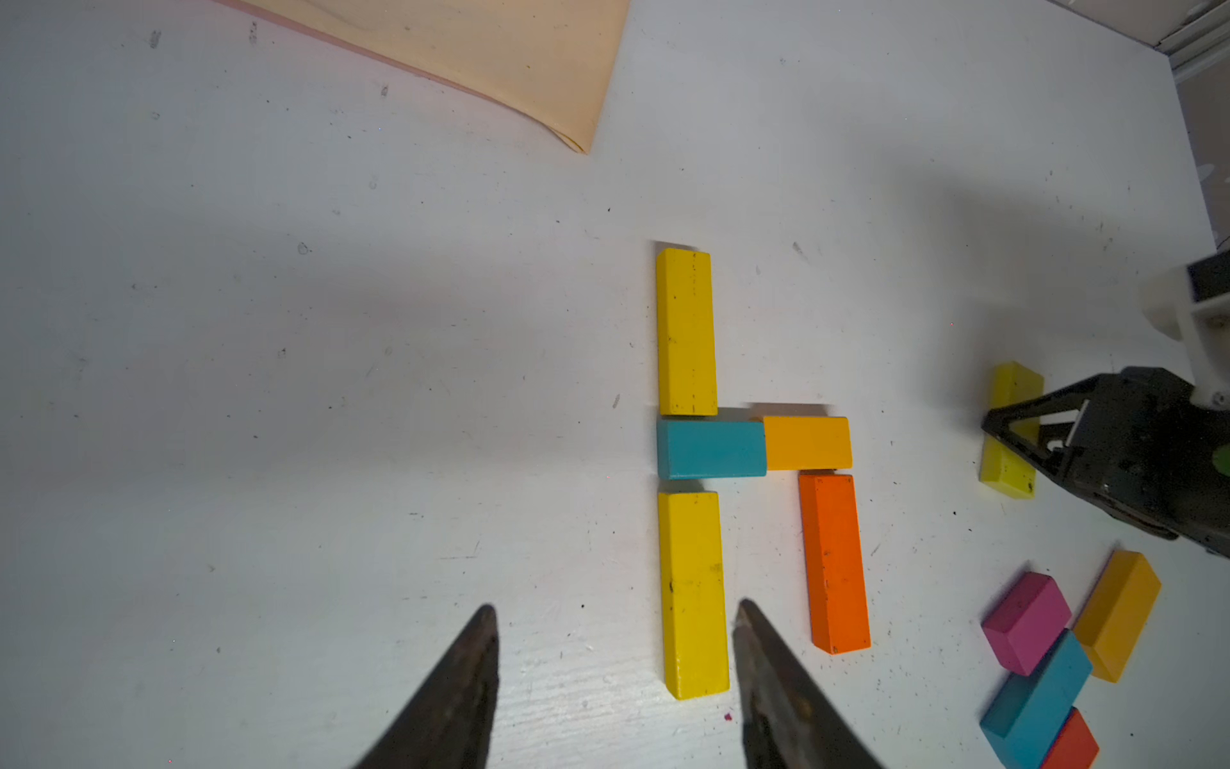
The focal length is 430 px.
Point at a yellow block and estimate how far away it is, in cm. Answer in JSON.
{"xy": [689, 524], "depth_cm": 22.3}
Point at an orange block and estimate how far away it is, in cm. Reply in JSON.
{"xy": [826, 492], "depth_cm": 25.1}
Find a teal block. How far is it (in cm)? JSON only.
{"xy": [1022, 722], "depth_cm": 26.4}
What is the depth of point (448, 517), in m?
0.20
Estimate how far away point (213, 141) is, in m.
0.20
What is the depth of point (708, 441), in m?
0.23
